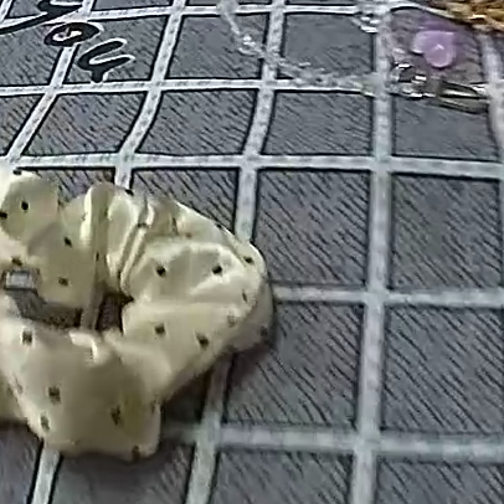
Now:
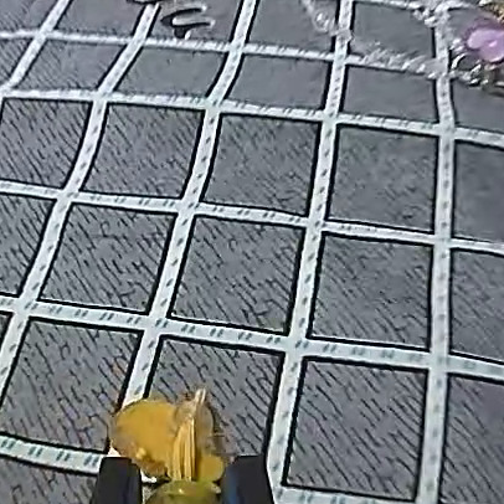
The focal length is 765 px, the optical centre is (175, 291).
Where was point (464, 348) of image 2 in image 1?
[398, 423]
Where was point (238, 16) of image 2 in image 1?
[159, 47]
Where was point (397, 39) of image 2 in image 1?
[332, 53]
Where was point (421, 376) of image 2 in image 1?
[346, 462]
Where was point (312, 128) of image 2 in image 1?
[229, 176]
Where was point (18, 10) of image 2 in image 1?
out of view
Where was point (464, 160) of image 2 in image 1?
[403, 194]
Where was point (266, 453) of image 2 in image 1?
out of view
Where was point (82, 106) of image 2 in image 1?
out of view
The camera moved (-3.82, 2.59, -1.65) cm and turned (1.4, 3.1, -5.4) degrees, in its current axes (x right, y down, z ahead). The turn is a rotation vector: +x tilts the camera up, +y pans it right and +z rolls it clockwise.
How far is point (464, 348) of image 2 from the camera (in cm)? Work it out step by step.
In image 1: (398, 423)
Lens distortion: too large to triangulate
Depth ≈ 19.9 cm
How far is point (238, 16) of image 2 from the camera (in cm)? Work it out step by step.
In image 1: (159, 47)
Lens distortion: too large to triangulate
Depth ≈ 29.1 cm
